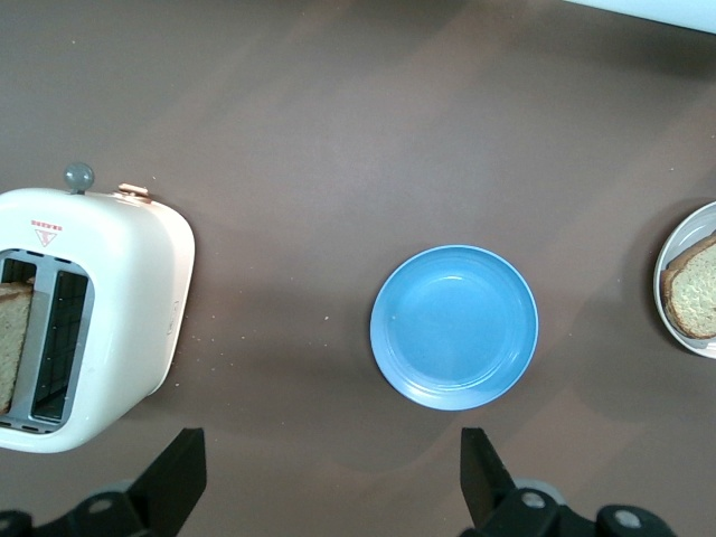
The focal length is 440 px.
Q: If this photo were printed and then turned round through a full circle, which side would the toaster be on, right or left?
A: left
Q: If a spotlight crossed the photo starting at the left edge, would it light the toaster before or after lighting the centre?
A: before
